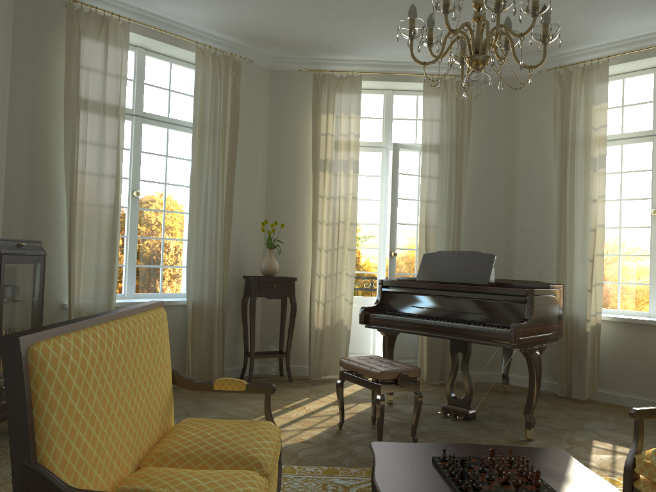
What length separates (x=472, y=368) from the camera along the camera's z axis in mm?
6457

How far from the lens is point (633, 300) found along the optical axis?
584cm

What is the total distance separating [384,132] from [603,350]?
3.39m

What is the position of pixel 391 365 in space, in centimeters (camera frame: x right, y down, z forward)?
(46, 88, 417)

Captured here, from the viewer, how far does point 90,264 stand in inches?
195

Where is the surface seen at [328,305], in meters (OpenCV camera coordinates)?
(0.00, 0.66, 6.30)

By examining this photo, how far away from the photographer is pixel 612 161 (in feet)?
19.8

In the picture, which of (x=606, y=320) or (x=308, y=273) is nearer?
(x=606, y=320)

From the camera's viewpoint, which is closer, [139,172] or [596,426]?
[596,426]

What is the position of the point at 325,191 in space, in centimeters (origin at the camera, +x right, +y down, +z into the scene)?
(-3, -61, 636)

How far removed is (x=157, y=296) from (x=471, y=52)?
432 centimetres

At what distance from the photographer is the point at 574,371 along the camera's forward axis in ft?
18.8

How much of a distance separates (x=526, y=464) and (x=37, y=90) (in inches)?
183

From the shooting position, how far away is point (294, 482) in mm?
3333

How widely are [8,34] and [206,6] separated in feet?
5.47

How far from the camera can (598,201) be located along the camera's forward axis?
5.64 meters

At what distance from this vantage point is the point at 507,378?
593 centimetres

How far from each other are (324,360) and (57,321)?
9.08 feet

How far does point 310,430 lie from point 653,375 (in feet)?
11.1

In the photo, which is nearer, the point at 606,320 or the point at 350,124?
the point at 606,320

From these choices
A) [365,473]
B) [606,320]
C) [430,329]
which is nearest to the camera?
[365,473]

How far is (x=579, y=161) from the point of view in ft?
19.1

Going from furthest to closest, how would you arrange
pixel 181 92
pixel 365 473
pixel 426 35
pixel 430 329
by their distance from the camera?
pixel 181 92 > pixel 430 329 > pixel 365 473 > pixel 426 35
